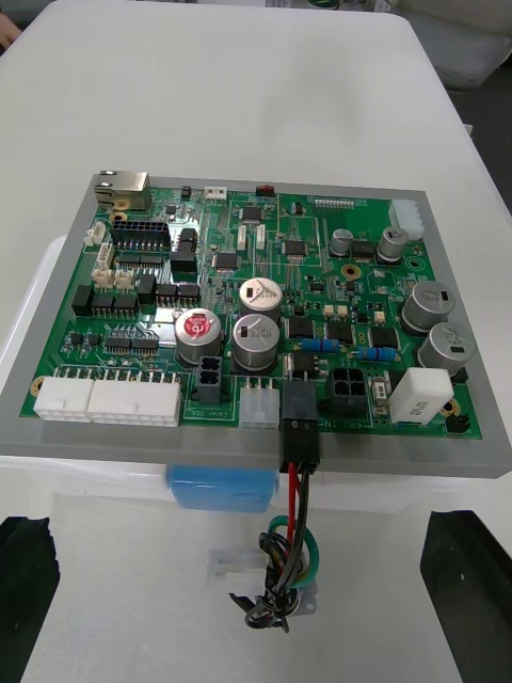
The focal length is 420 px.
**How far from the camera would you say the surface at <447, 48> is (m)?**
It's 1.433 meters away.

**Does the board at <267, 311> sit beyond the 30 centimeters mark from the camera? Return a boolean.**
false

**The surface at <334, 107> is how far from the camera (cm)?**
About 60.4 centimeters.

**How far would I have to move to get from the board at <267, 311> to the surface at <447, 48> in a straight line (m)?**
Around 1.748 meters.

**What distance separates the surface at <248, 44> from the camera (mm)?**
It's roughly 727 millimeters from the lens.

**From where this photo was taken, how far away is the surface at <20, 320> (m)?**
Somewhere near 0.228 meters.

